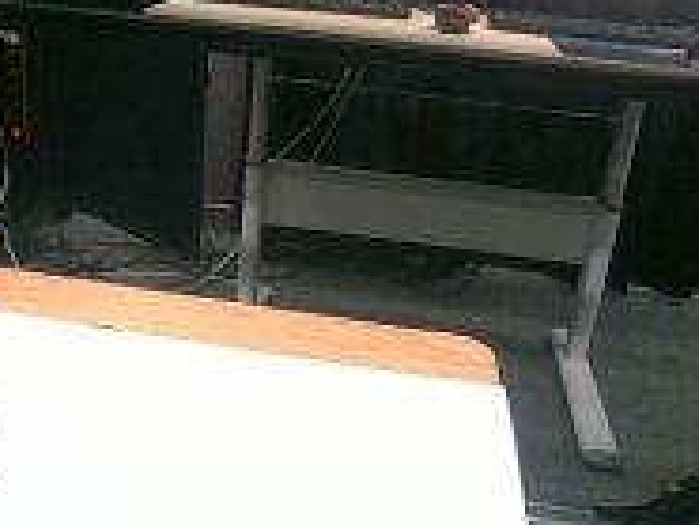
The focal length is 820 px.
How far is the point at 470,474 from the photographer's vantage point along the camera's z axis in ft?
1.29

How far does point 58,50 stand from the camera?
2.14 meters

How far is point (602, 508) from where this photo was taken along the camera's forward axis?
147.0 centimetres

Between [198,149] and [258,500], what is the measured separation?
5.628 ft

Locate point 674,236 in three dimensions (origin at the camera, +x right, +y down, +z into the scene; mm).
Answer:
(926, -77, 2469)

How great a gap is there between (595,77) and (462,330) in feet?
3.42

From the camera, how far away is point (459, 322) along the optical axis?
216.4 cm

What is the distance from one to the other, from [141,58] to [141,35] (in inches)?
33.45

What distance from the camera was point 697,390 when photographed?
1984mm

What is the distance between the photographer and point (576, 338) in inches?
76.53

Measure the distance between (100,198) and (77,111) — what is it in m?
0.24

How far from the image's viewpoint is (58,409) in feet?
1.29

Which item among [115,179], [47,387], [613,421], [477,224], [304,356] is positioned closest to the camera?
[47,387]

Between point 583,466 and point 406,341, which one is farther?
point 583,466

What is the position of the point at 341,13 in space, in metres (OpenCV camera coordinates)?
(-0.018, -0.472, 1.554)

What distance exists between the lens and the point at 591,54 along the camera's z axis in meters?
1.35

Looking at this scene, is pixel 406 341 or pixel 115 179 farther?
pixel 115 179

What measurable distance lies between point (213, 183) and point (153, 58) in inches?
16.63

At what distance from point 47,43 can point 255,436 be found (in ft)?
6.69

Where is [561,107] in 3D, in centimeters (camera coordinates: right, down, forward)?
(54.0, -40.2, 218.9)

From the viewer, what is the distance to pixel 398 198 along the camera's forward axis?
1.94 m

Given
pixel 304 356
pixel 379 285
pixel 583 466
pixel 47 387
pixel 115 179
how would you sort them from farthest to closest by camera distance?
pixel 379 285 → pixel 115 179 → pixel 583 466 → pixel 304 356 → pixel 47 387

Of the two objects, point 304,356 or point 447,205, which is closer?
point 304,356
